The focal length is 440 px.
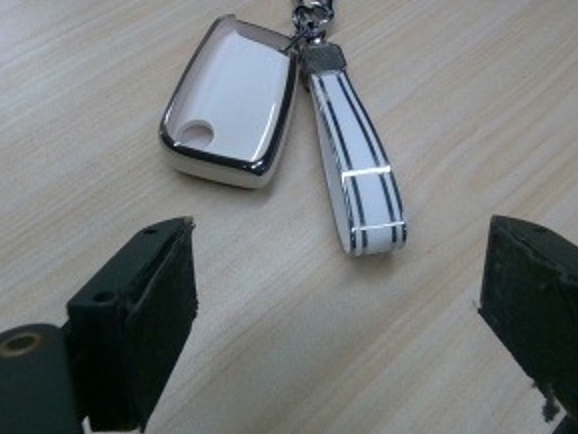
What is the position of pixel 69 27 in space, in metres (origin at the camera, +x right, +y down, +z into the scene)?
(-0.092, -0.080, 0.184)

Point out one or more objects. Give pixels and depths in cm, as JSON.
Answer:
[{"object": "key fob", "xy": [233, 99], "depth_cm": 15.2}]

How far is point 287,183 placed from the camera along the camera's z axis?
0.508 ft

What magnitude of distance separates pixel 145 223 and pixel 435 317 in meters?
0.10

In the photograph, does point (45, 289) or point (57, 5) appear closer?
point (45, 289)

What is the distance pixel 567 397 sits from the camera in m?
0.07

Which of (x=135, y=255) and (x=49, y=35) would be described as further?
(x=49, y=35)

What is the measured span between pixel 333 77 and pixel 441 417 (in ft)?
0.39

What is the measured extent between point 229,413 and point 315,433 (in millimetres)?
25

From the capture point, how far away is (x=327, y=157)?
5.77 inches

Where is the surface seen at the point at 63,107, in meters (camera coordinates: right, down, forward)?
(-0.085, -0.042, 0.166)

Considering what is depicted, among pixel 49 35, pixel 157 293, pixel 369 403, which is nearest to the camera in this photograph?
pixel 157 293

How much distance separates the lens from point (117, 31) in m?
0.18

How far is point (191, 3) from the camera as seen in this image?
192 mm

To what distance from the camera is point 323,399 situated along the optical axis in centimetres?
12.5

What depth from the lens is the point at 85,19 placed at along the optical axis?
0.19 m

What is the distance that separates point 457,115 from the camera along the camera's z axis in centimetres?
16.9

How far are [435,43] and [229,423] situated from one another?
6.62 inches
